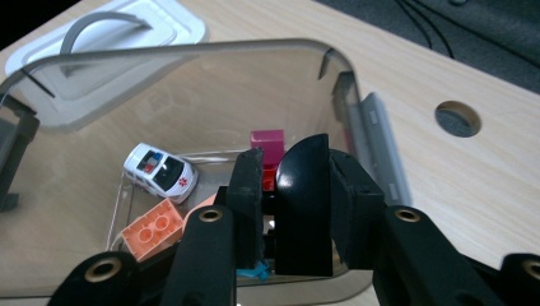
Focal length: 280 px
Operator: How far into the scene is the black block located at (305, 204), counting from the camera (cm)?
Robot: Looking through the camera, the black block located at (305, 204) is about 9.1 centimeters away.
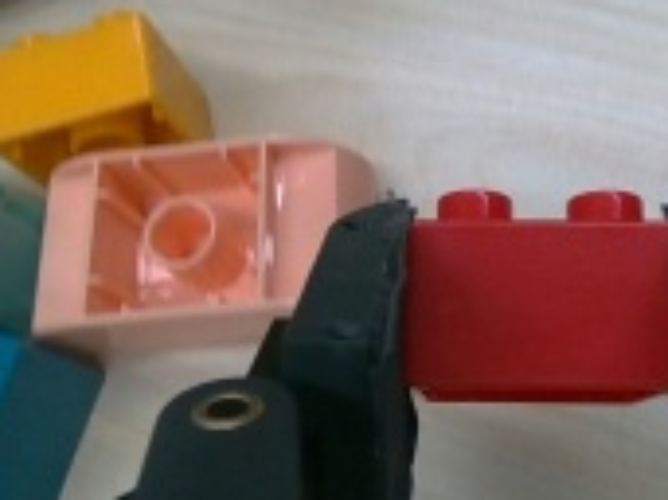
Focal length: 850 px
Operator: How far into the scene is pixel (255, 37), counting from the camera (cm)?
Robot: Looking through the camera, pixel (255, 37) is about 19.1 centimeters away.
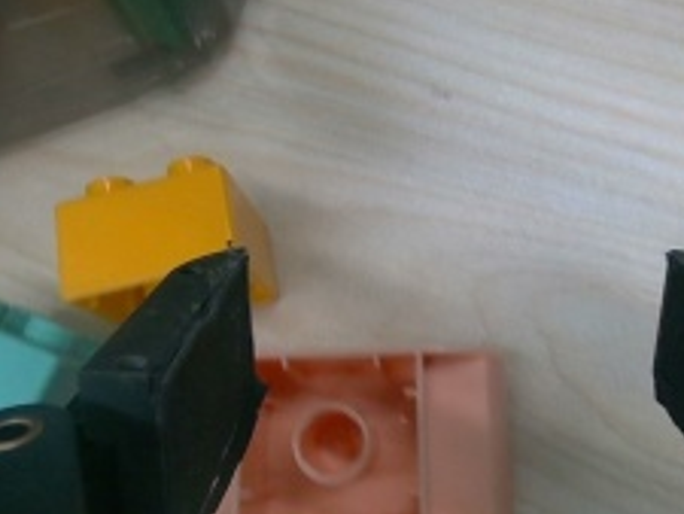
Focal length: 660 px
Operator: How far into the scene is pixel (205, 217), counting from the camera (cm)?
Robot: Looking through the camera, pixel (205, 217) is about 11.8 centimeters away.
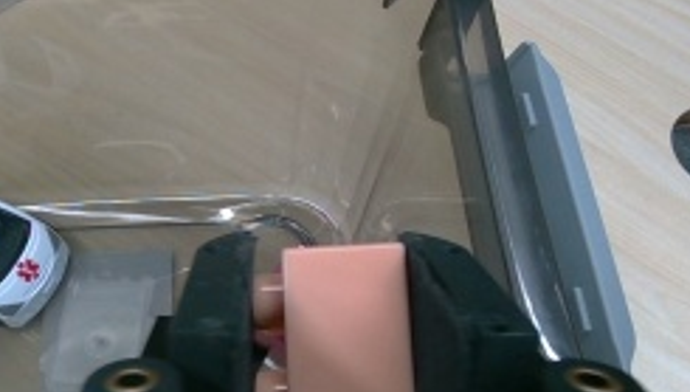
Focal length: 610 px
Operator: How far into the scene is pixel (252, 18), counting from the camera (cm)?
Robot: Looking through the camera, pixel (252, 18) is about 18.7 centimeters away.
